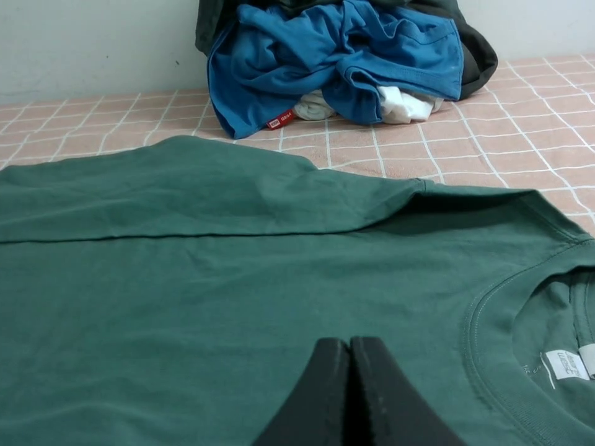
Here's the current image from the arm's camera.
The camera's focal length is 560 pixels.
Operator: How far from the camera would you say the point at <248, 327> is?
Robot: 35.1 cm
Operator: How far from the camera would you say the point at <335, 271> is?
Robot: 38.8 cm
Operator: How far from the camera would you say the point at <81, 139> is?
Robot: 64.0 cm
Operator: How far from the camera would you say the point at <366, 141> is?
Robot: 56.3 cm
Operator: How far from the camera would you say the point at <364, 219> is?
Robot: 43.2 cm
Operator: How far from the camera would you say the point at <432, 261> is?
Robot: 38.5 cm
